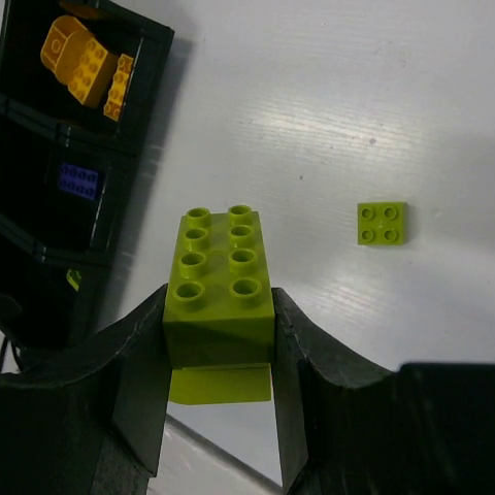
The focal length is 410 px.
**To pick up the lime-green brick at x=380, y=219, how wide is it across? No need to be exact.**
3 centimeters

